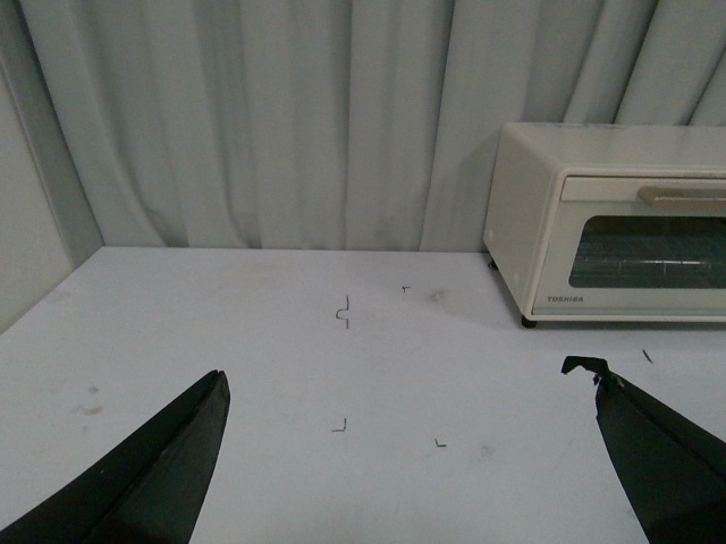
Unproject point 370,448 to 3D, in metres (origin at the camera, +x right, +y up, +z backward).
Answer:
(0.007, -0.145, -0.385)

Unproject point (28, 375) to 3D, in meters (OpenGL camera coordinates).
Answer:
(-0.336, -0.098, -0.451)

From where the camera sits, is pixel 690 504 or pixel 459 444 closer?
pixel 690 504

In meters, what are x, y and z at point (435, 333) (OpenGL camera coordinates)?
(0.084, -0.064, -0.524)

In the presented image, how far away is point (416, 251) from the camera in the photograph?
69.4cm

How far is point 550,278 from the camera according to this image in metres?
0.485

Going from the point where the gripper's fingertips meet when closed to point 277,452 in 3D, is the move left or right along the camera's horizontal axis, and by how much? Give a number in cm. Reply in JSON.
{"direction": "left", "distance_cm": 8.0}

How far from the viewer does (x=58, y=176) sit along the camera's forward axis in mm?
598

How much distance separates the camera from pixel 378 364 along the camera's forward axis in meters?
0.478

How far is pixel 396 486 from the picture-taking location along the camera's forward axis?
35.4 cm

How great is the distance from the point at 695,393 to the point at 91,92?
30.09 inches

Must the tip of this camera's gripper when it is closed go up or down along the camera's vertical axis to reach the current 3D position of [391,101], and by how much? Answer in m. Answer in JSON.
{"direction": "up", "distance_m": 0.246}

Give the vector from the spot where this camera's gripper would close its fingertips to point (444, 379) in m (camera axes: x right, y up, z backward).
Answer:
(0.074, -0.081, -0.359)

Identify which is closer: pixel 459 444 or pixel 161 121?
pixel 459 444

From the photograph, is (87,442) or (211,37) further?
(211,37)

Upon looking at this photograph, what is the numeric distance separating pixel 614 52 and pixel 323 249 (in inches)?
18.03

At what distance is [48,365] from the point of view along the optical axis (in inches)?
18.33

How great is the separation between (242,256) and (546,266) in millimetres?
420

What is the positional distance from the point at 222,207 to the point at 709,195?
1.886 feet

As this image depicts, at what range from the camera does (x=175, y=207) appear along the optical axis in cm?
66.2

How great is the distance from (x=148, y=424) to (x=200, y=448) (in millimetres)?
11

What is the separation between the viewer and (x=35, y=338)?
50.4 cm

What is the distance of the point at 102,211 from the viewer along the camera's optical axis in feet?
2.157

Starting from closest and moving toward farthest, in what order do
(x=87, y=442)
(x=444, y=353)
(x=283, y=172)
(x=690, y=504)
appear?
(x=690, y=504), (x=87, y=442), (x=444, y=353), (x=283, y=172)

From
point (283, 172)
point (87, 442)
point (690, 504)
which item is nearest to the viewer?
point (690, 504)

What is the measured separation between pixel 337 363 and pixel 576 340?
0.276 meters

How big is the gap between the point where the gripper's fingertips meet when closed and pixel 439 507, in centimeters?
28.7
